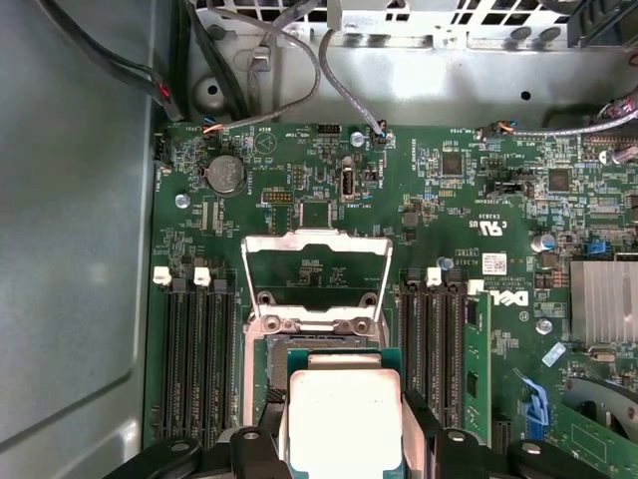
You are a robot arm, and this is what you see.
Q: For this image, is the finned heatsink @ x=603, y=300 less than 0.089 metres away from the camera?
A: Nope.
Q: Looking at this photo, what's the depth of the spot at x=424, y=308?
A: 0.206 metres.
Q: Let me know the depth of the spot at x=312, y=73.
A: 0.235 metres.
Q: Tell me how far it is between the spot at x=554, y=58 and the finned heatsink @ x=603, y=300.
A: 0.144 metres.
Q: Please tell me the depth of the spot at x=113, y=410 as seen from the camera.
A: 0.182 metres.
Q: ok so the spot at x=63, y=113 and the spot at x=265, y=257, which one is further away from the camera in this shot
A: The spot at x=265, y=257.
Q: Along the viewing direction, how far away is the spot at x=554, y=58?
A: 0.233 metres.
